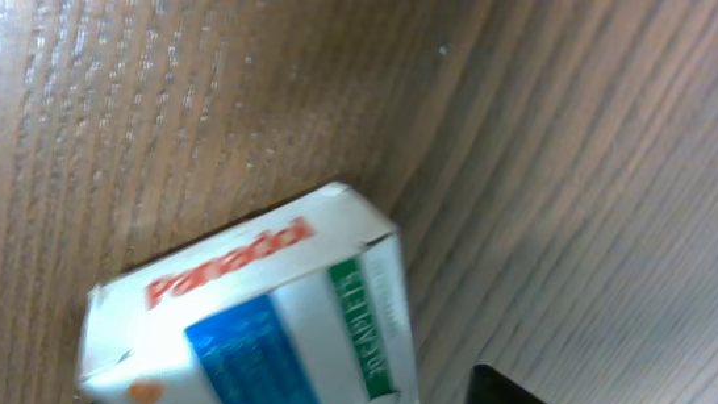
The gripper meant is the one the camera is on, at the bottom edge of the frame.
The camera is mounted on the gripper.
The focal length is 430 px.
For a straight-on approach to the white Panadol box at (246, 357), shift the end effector 0.8 cm left and 2.7 cm up.
